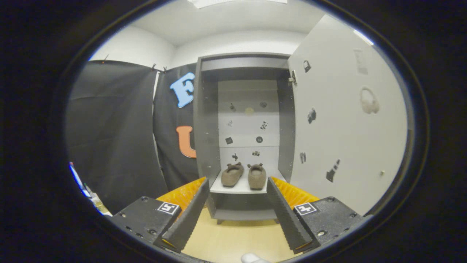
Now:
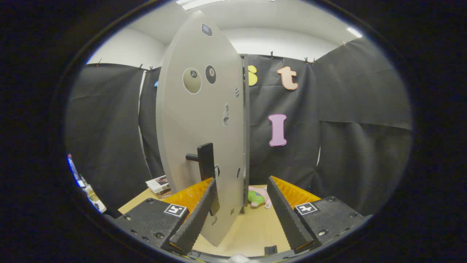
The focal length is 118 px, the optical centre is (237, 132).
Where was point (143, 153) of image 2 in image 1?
[158, 163]
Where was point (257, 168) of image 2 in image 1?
hidden
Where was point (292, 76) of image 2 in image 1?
hidden
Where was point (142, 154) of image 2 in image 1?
[156, 163]
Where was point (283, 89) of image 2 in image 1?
hidden
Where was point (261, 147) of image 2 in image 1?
hidden
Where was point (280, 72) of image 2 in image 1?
hidden
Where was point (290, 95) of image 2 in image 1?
hidden
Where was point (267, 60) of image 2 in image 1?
hidden
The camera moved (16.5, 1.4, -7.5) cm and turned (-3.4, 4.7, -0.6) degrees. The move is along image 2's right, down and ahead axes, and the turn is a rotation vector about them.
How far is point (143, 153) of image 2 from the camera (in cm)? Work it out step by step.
Same point in image 1: (158, 163)
Lens distortion: too large to triangulate
Depth ≈ 93.3 cm
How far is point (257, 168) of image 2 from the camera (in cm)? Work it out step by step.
Same point in image 1: hidden, so can't triangulate
Depth ≈ 101.8 cm
